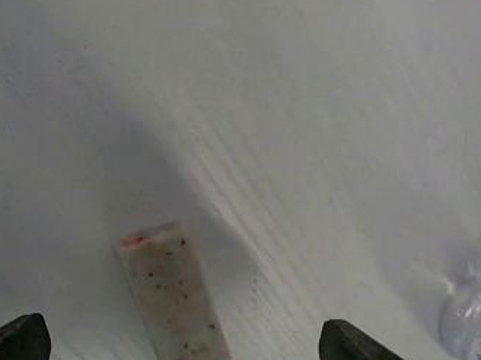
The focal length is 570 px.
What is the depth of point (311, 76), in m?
0.16
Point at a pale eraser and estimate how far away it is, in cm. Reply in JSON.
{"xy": [159, 260], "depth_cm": 15.6}
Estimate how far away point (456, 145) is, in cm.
18.2
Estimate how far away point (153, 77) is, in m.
0.15
